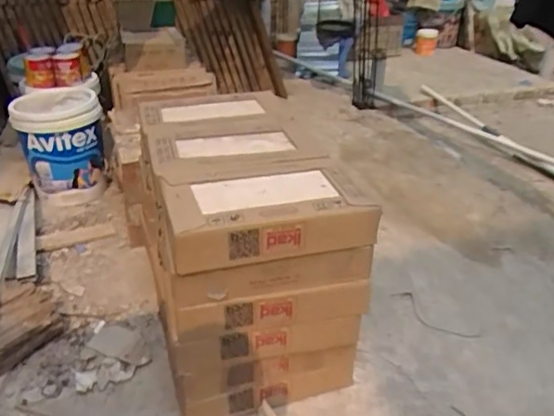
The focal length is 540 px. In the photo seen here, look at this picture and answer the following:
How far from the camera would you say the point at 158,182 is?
1207mm

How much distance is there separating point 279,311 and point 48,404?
0.64 m

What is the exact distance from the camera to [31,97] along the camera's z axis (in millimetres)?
2091

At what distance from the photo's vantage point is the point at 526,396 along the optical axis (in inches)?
52.91

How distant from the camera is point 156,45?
7.947ft

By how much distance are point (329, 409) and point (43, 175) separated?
147.8cm

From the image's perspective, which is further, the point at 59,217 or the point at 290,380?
the point at 59,217

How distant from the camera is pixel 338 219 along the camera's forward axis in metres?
1.09

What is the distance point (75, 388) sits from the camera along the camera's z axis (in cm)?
136.9

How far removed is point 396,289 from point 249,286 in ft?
2.61

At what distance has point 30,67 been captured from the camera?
229.7 centimetres

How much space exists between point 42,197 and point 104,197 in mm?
242

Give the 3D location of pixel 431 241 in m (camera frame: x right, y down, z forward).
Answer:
(0.559, 0.123, 1.974)

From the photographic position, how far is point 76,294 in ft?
5.51

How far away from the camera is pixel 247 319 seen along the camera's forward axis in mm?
1145

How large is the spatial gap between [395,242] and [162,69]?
4.124ft

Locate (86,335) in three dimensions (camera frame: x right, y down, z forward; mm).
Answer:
(-536, 360, 1534)

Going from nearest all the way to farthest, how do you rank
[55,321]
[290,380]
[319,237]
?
[319,237]
[290,380]
[55,321]

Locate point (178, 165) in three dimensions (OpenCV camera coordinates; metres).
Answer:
(-0.226, -0.097, 1.253)

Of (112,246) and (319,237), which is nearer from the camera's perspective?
(319,237)

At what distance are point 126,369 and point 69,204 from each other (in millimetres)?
1004

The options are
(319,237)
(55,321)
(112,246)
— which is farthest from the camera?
(112,246)

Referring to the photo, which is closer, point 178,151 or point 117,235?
point 178,151
